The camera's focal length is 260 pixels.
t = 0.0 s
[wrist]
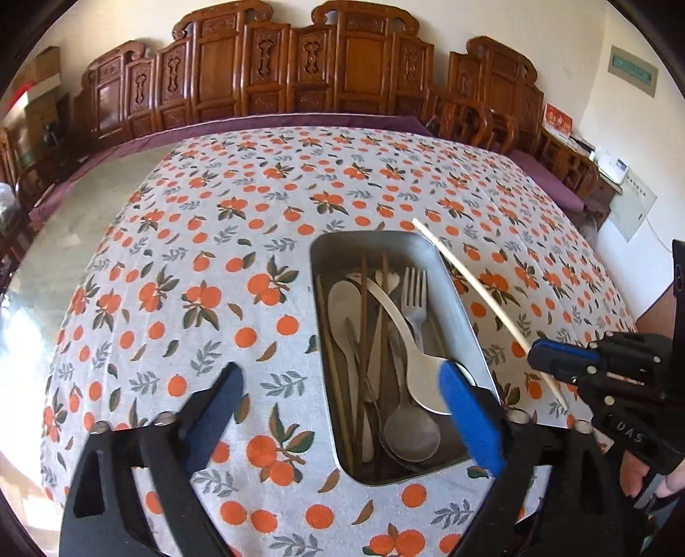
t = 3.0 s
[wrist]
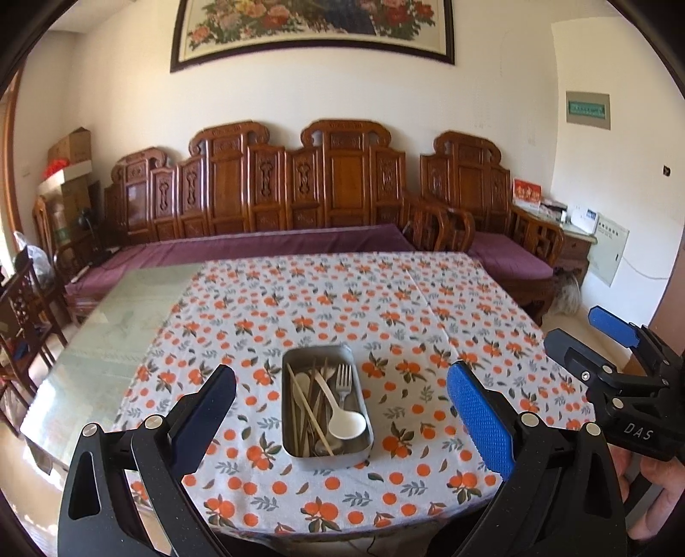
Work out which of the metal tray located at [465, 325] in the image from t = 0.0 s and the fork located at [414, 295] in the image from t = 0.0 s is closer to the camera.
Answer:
the metal tray
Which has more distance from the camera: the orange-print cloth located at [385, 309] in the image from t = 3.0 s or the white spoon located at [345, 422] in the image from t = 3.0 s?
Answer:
the orange-print cloth
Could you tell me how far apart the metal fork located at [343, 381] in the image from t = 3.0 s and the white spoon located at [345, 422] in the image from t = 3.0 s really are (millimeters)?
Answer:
94 millimetres
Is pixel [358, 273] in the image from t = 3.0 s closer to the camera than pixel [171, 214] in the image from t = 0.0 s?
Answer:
nope
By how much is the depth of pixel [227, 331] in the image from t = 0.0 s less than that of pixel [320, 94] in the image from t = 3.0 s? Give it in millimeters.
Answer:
997 millimetres
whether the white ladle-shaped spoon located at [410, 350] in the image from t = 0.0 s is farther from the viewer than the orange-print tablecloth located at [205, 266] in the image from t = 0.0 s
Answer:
nope
